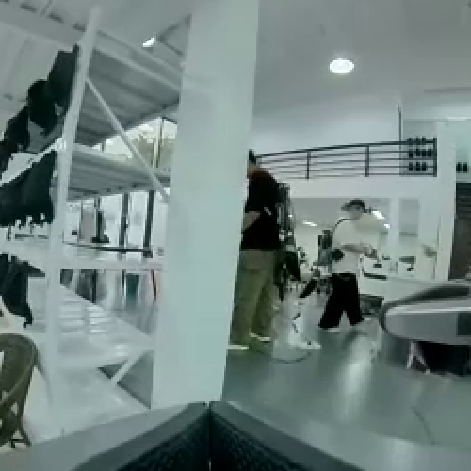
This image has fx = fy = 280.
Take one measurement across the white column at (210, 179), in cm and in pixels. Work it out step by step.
True span: about 30.9 cm
Edges: (173, 176), (244, 182)
Span in the image = sqrt((244 - 173)^2 + (182 - 176)^2) = 71 px
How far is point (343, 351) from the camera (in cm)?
249.0
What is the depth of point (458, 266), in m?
1.948
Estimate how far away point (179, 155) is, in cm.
116.1
